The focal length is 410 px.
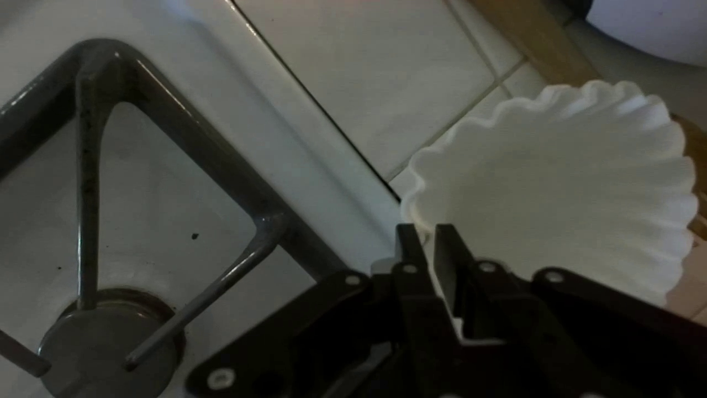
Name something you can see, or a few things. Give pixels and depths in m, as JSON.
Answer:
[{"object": "wooden board", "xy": [535, 38], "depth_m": 0.205}, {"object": "white fluted paper filter", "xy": [547, 188], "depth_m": 0.192}]

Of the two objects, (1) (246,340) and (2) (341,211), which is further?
(2) (341,211)

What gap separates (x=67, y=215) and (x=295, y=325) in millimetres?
188

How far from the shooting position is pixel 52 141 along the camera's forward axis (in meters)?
0.204

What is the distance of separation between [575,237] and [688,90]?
0.128 metres

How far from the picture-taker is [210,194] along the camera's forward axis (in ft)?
0.764

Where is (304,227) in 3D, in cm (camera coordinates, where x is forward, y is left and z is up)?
(21.9, 2.8, -1.4)

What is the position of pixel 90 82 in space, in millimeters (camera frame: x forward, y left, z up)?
(160, 105, 47)

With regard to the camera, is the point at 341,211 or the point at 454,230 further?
the point at 341,211

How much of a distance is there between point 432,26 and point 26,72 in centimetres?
18.6

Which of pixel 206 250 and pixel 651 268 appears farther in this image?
pixel 206 250

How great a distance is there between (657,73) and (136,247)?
31.5 cm

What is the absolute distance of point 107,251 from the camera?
23.1 cm

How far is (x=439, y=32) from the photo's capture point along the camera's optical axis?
0.203 metres

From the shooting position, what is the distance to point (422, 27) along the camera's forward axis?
201 millimetres

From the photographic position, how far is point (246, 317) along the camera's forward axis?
25.4 cm

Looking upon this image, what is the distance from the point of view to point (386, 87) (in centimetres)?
20.6

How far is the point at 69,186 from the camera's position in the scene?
0.707 feet
